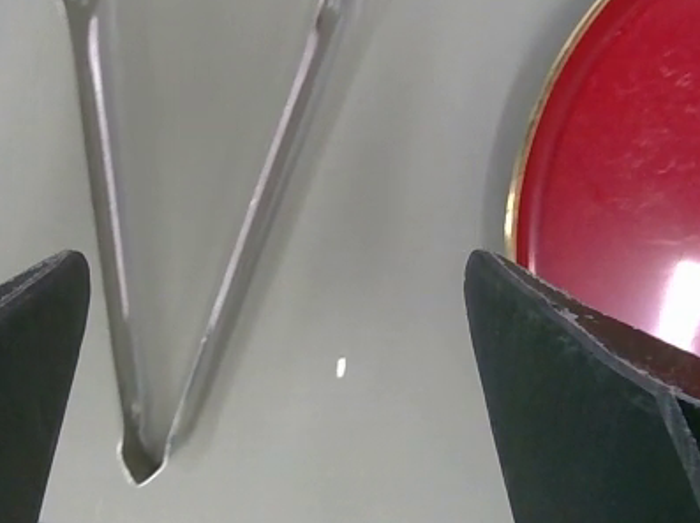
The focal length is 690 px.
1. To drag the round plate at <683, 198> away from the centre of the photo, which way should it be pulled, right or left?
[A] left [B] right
B
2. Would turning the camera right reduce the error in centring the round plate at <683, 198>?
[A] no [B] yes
B
